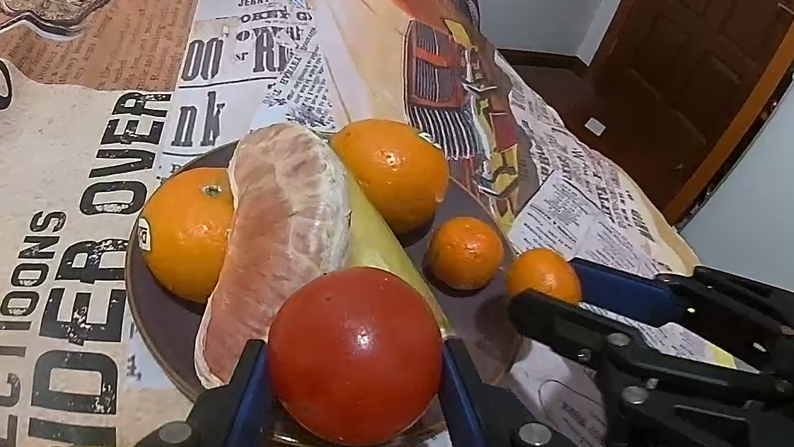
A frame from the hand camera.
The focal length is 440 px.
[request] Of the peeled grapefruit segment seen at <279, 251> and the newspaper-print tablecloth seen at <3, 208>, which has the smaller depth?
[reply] the peeled grapefruit segment
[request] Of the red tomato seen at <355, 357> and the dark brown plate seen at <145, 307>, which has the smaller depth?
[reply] the red tomato
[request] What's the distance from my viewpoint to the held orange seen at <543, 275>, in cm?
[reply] 16.1 cm
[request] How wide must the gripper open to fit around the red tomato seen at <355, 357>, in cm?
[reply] 4.4 cm
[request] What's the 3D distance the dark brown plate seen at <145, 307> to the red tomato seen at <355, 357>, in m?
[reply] 0.109 m
